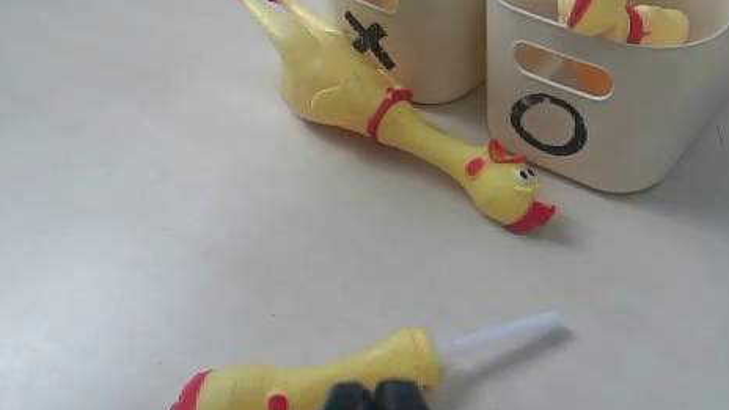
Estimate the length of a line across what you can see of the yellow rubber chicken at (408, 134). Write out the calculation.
Physical size ≈ 27.6 cm
Endpoints: (266, 34), (537, 225)
Size in the image = √((537 - 266)² + (225 - 34)²) = 332 px
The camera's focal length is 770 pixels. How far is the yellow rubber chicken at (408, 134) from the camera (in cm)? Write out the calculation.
Depth = focal length · physical size / size in the image = 770 · 27.6 / 332 = 64.0 cm
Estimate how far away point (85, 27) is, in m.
0.830
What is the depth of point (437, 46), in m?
0.650
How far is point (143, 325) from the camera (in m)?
0.548
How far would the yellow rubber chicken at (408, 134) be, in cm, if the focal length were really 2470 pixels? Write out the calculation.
Depth = focal length · physical size / size in the image = 2470 · 27.6 / 332 = 205.3 cm
